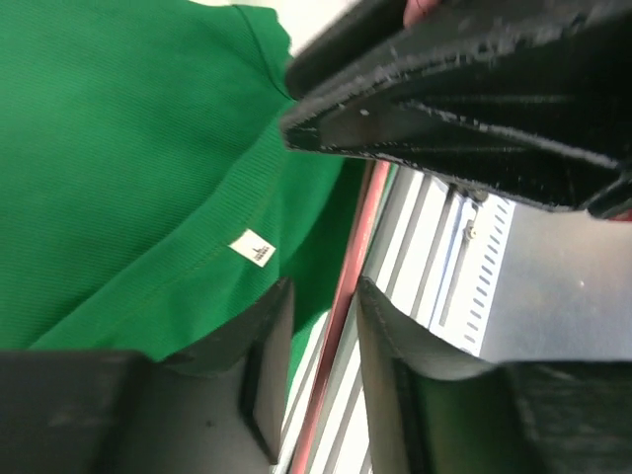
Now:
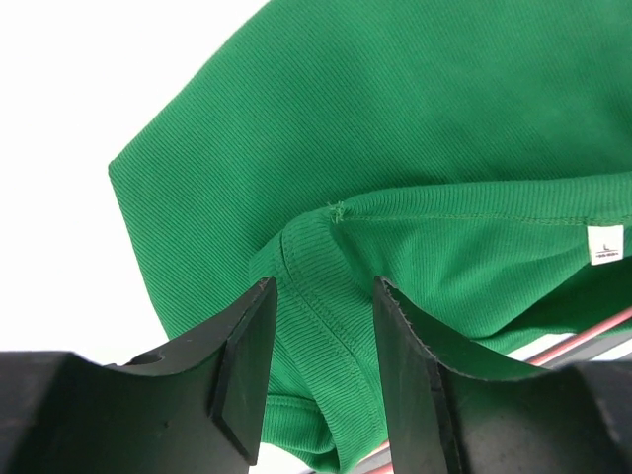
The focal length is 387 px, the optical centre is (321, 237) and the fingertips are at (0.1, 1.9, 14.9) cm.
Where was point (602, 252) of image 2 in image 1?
[258, 254]
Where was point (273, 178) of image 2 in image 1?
out of view
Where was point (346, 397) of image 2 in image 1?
out of view
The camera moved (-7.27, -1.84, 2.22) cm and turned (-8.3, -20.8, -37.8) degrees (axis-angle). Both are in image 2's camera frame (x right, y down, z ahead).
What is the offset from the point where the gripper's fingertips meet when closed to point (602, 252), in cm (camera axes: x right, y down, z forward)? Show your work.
Match in image 1: (258, 254)
Lens distortion: small
Without the rotation = (258, 254) rotated by (8.3, 20.8, 37.8) degrees = (411, 204)
Parallax in x = 411 - 602 = -191 px
Pixels from centre = 411 - 321 = 90 px
Depth = (focal length · move right - pixels from centre · move ahead) / parallax = (387 · (-7.27) - 90 · 2.22) / (-191) = (-2813.49 - 199.8) / (-191) = -3013.29 / (-191) = 15.8 cm
Right of the camera ≈ 11.7 cm
Down from the camera ≈ 0.6 cm
Offset = (right, down, depth) - fingertips = (11.7, 0.6, 15.8) - (0.1, 1.9, 14.9) = (11.6, -1.3, 0.9) cm
If I closed now, would that point be between the fingertips? no
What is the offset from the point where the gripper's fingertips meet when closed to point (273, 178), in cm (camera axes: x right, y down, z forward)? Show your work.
Match in image 1: out of view, so can't triangulate
Estimated depth ≈ 16.1 cm
Right of the camera = (x - centre x) · depth / focal length = (273 - 321) · 16.1 / 387 = -2.0 cm
Down from the camera = (y - centre y) · depth / focal length = (178 - 237) · 16.1 / 387 = -2.5 cm
Offset = (right, down, depth) - fingertips = (-2.0, -2.5, 16.1) - (0.1, 1.9, 14.9) = (-2.1, -4.4, 1.2) cm
If I closed now, would that point be between the fingertips? no
